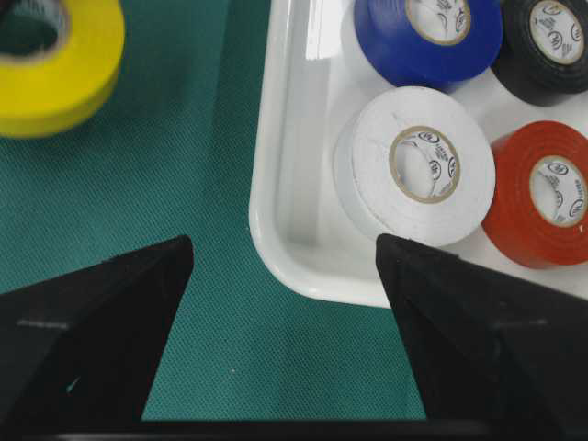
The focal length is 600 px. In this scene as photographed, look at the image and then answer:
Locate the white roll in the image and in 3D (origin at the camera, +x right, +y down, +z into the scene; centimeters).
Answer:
(413, 165), at (6.0, -3.1, 29.2)

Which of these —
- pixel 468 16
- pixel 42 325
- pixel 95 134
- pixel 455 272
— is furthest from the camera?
pixel 468 16

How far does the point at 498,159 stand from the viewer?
0.946 ft

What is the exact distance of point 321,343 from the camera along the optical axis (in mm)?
261

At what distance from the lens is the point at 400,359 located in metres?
0.271

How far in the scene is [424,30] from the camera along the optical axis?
11.89 inches

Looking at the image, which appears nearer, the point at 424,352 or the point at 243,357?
the point at 424,352

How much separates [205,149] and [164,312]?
13.8cm

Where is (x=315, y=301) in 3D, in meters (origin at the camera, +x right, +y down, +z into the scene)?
(0.011, 0.032, 0.264)

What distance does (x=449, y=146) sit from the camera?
277 mm

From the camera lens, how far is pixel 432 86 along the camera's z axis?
287 millimetres

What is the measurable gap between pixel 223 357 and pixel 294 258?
0.186 feet

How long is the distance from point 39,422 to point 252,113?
0.207 m

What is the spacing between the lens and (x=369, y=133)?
0.873ft

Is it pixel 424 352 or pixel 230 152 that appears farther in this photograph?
pixel 230 152

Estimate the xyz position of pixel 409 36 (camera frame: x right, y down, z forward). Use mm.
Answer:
(56, -91, 282)

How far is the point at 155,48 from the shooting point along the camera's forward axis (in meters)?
0.265

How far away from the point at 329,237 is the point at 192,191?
2.54 inches
